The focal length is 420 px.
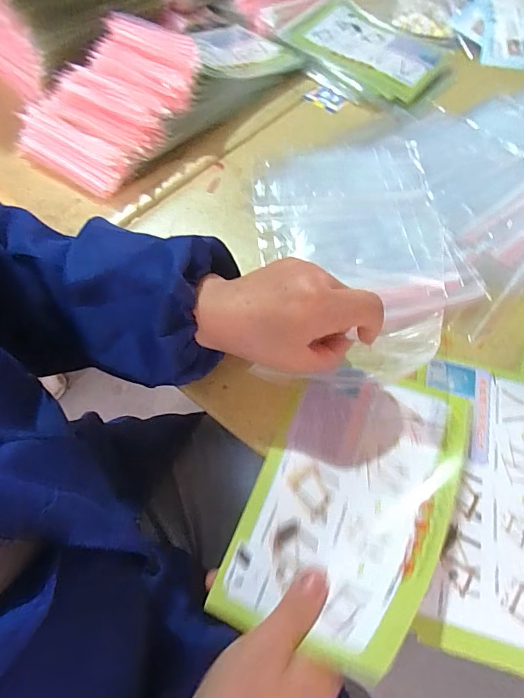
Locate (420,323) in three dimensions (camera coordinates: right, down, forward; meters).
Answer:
(0.146, -0.026, 0.374)

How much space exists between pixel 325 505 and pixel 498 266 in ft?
0.97

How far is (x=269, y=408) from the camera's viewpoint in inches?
14.04

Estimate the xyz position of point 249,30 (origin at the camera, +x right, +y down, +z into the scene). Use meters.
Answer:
(-0.018, -0.508, 0.628)

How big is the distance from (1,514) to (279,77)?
620mm

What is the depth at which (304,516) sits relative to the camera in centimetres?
32.3

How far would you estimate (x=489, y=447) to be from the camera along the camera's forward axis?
336 mm

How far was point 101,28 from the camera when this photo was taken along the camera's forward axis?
0.53 m

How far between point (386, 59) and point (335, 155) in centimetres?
21.0

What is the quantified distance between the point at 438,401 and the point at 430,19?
0.69 m

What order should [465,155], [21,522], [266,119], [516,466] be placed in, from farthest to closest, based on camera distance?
[266,119], [465,155], [516,466], [21,522]

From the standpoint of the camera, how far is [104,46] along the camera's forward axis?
0.52m

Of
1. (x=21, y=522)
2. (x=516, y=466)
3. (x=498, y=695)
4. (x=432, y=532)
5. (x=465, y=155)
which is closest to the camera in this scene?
(x=21, y=522)

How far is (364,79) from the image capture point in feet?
1.82

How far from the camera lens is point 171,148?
1.682 ft

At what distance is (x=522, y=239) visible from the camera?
421mm

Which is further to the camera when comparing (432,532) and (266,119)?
(266,119)

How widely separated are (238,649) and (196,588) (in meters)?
0.19

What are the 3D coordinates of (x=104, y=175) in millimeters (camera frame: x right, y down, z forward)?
(-180, -204, 484)

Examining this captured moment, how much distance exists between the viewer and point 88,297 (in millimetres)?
320

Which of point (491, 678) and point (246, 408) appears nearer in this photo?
point (246, 408)

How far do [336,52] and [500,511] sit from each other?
0.62m

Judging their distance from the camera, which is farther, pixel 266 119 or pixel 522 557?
pixel 266 119
